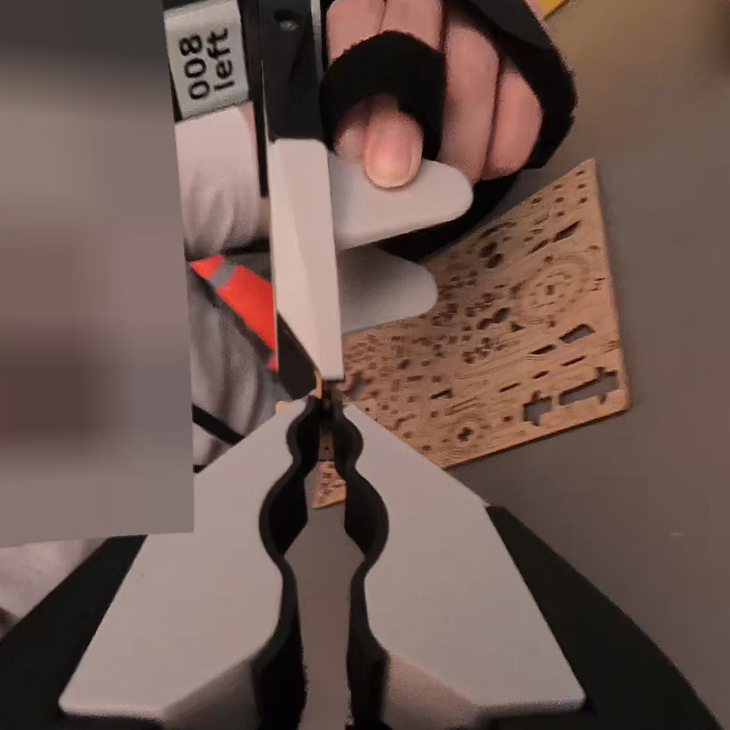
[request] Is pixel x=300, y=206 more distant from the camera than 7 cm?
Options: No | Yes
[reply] Yes
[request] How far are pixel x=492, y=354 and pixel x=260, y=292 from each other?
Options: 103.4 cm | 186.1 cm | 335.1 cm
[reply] 186.1 cm
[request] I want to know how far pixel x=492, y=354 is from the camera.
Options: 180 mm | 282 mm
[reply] 282 mm
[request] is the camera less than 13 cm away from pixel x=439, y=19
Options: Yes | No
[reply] No
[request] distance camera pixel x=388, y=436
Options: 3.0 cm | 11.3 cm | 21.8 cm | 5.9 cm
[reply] 11.3 cm
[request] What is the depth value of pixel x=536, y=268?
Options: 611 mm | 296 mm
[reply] 296 mm
